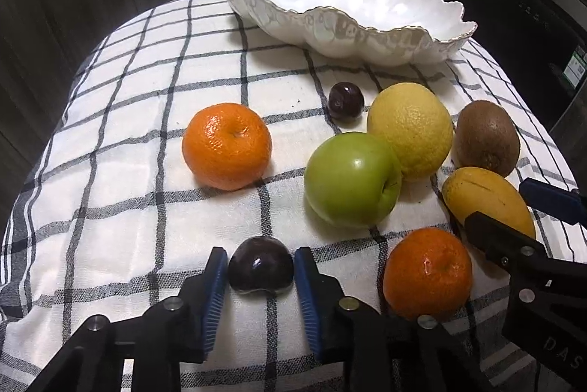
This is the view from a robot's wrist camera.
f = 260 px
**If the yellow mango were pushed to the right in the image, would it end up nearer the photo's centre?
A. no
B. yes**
A

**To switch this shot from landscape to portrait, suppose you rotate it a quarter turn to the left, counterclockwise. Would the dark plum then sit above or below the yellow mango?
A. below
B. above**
A

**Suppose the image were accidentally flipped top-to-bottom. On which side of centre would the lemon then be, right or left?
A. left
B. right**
B

